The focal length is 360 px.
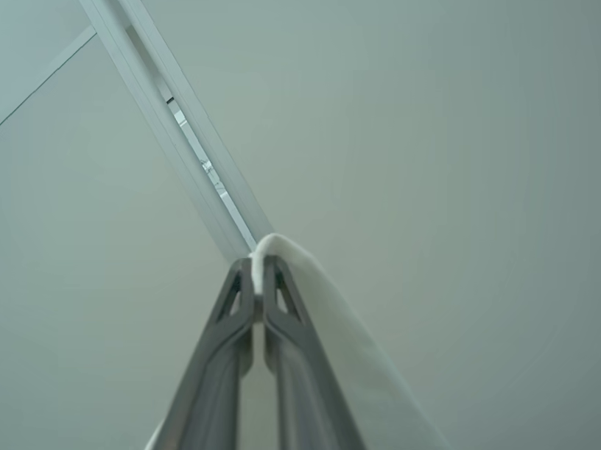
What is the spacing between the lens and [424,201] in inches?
19.12

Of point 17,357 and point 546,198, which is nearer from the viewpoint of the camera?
point 546,198

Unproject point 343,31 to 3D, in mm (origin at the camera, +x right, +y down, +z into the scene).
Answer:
(57, -261, 510)

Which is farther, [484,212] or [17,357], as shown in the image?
[17,357]

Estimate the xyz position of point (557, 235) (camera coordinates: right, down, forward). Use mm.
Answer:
(295, 13, 460)

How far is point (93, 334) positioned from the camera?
544 millimetres

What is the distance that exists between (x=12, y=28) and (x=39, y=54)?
77 mm

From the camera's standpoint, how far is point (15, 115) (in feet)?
1.86

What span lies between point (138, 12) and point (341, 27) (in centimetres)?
30.7

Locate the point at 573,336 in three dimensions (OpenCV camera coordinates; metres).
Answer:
(0.313, 0.129, 0.453)

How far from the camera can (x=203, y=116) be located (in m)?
0.53

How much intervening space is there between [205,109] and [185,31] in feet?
0.42

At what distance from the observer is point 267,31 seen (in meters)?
0.53

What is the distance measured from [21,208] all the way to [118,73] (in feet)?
0.95

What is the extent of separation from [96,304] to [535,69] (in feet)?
2.25

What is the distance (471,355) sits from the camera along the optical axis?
1.539 feet

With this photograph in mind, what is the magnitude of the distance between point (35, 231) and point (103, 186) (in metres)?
0.16

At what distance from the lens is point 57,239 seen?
0.56 metres

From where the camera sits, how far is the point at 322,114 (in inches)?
20.08

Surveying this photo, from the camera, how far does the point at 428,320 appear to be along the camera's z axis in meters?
0.48

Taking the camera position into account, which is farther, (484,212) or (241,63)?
(241,63)
